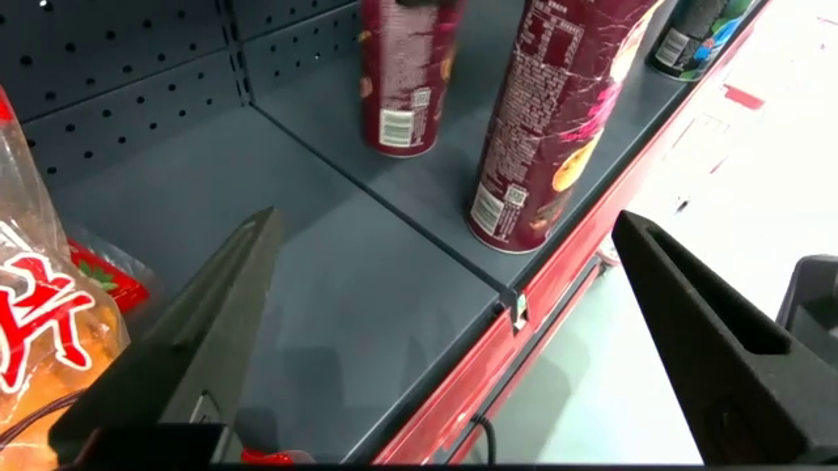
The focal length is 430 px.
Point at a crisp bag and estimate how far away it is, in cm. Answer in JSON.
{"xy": [62, 327], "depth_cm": 16.8}
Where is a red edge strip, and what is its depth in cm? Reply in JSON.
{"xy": [435, 425], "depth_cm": 25.3}
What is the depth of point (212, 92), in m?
0.357
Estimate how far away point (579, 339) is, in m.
1.318
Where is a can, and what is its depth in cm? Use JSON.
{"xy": [409, 33], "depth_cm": 27.7}
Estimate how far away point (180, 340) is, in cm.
8.0
